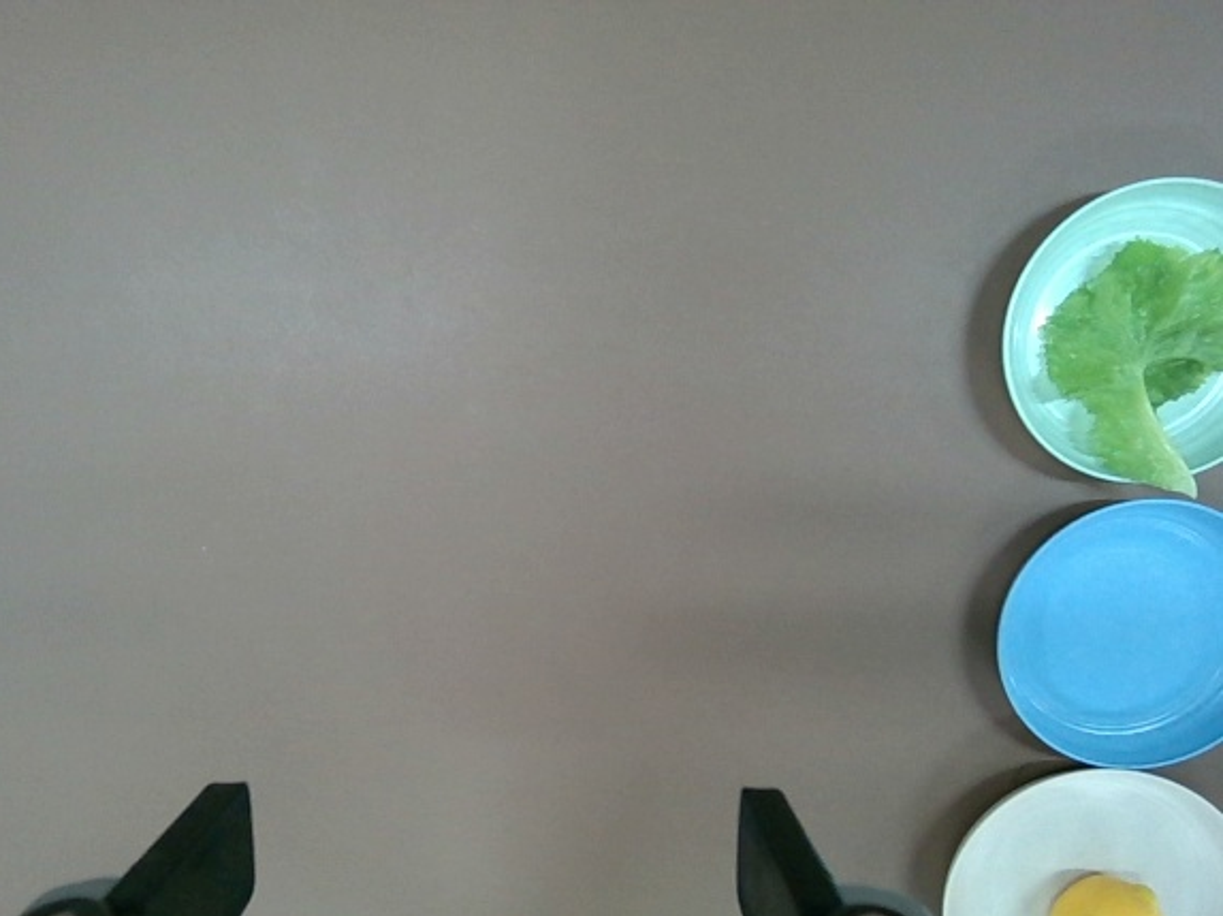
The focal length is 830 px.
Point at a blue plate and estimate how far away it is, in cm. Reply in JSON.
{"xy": [1110, 618], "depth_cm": 59.8}
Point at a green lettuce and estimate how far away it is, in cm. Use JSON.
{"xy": [1134, 340], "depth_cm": 55.1}
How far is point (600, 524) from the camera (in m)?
0.611
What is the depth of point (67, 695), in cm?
65.6
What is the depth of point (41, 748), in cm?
66.5
